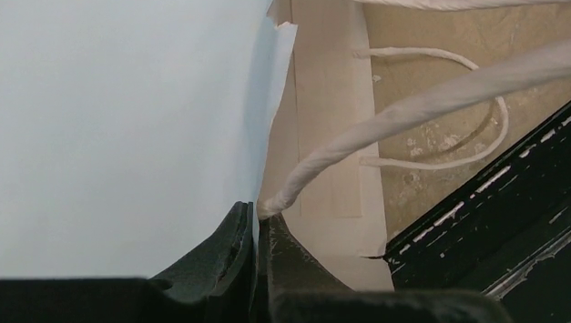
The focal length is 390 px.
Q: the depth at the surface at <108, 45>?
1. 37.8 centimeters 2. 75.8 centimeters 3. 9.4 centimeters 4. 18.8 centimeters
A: 4
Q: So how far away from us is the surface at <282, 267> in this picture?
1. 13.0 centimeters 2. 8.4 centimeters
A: 2
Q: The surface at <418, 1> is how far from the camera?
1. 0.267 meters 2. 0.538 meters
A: 1
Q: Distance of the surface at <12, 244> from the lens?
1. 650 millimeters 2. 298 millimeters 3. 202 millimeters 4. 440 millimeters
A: 3
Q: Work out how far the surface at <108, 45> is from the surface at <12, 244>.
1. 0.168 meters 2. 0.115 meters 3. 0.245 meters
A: 2
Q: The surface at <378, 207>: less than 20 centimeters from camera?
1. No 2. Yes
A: 1
